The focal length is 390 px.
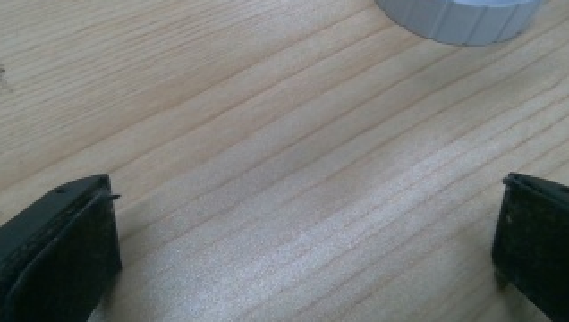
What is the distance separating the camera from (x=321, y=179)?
105mm

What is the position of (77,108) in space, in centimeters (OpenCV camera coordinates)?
(-6.2, -1.6, 11.3)

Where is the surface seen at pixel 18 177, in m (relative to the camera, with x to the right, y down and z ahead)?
(-0.073, 0.005, 0.102)

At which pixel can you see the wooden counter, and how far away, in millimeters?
[242,156], 108 millimeters

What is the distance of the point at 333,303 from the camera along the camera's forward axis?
9.1 cm

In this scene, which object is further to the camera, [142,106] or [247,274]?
[142,106]

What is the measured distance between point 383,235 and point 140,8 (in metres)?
0.11

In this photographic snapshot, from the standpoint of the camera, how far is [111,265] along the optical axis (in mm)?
85

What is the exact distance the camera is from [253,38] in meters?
0.13

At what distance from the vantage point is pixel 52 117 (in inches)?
4.38

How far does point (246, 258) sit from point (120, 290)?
0.03 metres

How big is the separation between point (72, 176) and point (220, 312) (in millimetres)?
55

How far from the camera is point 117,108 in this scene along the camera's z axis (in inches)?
4.47

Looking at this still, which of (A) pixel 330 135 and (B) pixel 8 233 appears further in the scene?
(A) pixel 330 135

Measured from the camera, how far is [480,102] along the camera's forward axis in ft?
0.39

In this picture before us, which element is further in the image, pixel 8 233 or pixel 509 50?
pixel 509 50

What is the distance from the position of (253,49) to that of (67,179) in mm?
68

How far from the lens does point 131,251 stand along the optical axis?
3.70 inches
